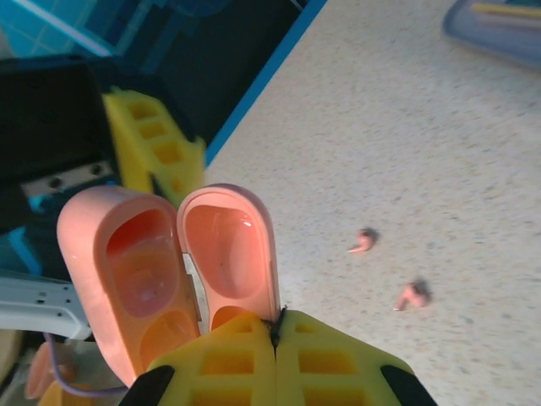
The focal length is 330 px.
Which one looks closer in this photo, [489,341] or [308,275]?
[489,341]

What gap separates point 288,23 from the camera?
67.0cm

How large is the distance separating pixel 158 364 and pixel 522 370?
11.03 inches

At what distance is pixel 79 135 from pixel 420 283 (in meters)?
0.295

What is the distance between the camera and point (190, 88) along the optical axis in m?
0.663

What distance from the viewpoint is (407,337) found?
29.8cm

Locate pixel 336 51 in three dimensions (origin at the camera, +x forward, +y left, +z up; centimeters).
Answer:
(52.7, -10.3, 24.8)

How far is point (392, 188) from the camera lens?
1.197 feet

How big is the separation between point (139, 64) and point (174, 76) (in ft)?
0.212

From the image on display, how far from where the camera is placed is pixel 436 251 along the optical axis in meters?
0.307

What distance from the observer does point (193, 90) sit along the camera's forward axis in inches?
26.25

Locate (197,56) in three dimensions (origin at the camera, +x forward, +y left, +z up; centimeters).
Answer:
(63.5, 14.3, 29.0)

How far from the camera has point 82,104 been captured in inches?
5.77

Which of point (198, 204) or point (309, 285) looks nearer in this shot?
point (198, 204)

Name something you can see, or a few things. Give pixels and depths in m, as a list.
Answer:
- tray [499, 29]: 0.338 m
- earbuds [363, 241]: 0.352 m

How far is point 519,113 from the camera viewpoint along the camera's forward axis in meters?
0.299

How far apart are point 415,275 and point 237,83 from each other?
1.783ft

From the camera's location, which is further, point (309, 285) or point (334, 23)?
point (334, 23)
